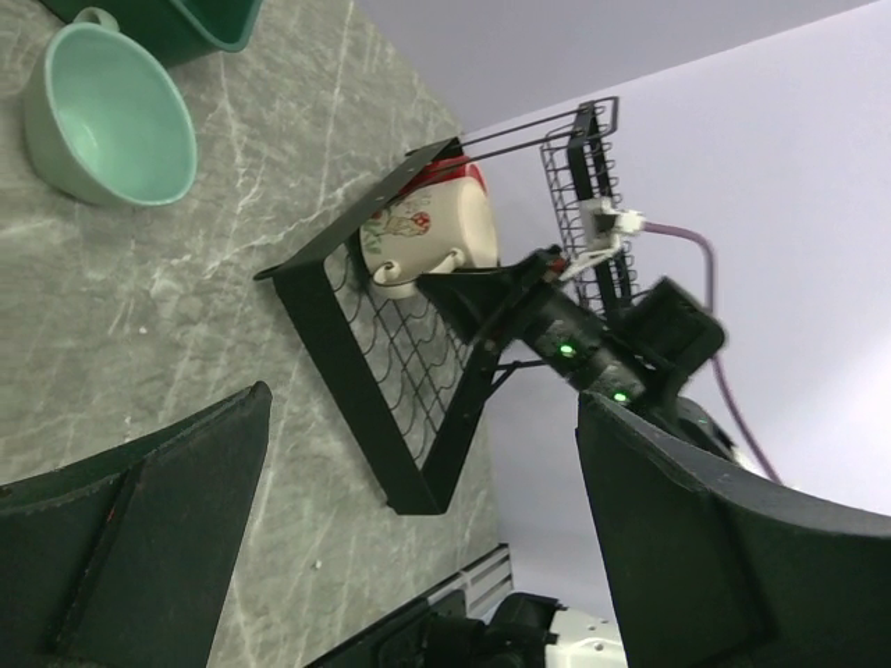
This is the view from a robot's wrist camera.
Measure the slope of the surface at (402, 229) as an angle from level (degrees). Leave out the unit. 89
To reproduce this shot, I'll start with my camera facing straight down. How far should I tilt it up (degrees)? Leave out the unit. 65
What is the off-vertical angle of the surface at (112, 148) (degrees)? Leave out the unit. 29
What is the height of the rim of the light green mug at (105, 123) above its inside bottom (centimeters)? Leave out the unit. 5.7
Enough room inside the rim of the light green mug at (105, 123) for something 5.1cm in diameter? yes
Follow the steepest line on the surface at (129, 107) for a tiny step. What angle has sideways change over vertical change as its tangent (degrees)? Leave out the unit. 20
